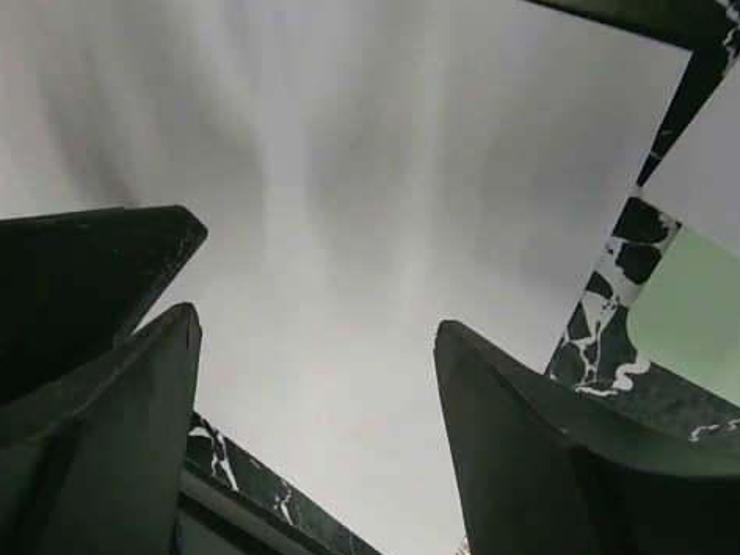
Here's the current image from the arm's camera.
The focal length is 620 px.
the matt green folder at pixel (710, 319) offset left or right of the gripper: 91 millimeters to the right
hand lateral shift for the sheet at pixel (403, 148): 25 millimeters to the right
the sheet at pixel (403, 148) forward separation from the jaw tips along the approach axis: 50 millimeters
